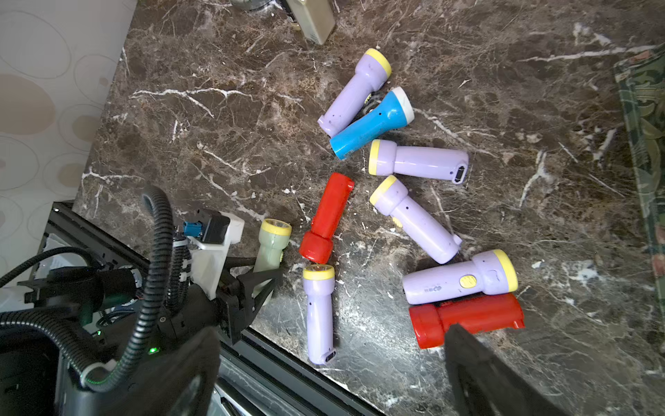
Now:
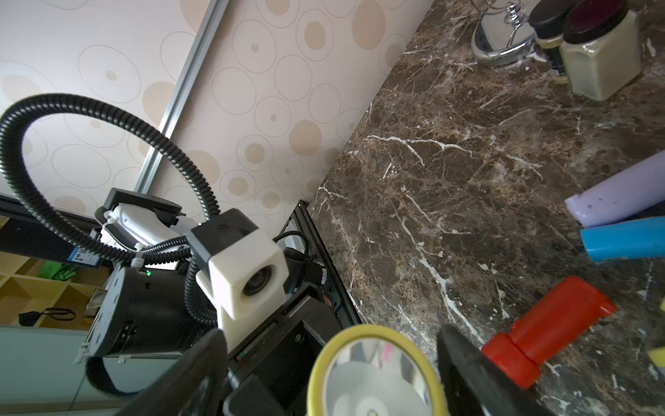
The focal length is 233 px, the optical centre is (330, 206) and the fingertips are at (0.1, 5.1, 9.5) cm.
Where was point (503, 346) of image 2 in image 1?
[310, 239]
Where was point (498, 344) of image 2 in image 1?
[307, 239]
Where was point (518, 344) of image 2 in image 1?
[317, 233]
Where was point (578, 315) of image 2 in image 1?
[340, 196]
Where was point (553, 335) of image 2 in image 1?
[332, 216]
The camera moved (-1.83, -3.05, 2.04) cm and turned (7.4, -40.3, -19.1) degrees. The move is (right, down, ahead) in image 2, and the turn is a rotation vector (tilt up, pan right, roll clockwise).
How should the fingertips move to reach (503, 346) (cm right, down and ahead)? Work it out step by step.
In image 1: (310, 239)
Lens distortion: small, but non-square pixels can throw off triangulation
Depth by eye ≈ 24.7 cm
Right of the camera ≈ 18.4 cm
Down from the camera ≈ 13.9 cm
Offset = (right, down, depth) - fingertips = (18.4, 13.9, 24.7) - (0.1, 5.1, 9.5) = (18.3, 8.8, 15.2) cm
Between the fingers? no
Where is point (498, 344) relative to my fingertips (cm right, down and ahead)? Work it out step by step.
In image 1: (307, 239)
Lens distortion: small, but non-square pixels can throw off triangulation
Depth by eye ≈ 25.2 cm
Right of the camera ≈ 18.2 cm
Down from the camera ≈ 13.9 cm
Offset = (right, down, depth) - fingertips = (18.2, 13.9, 25.2) - (0.1, 5.1, 9.5) = (18.1, 8.8, 15.7) cm
Between the fingers? no
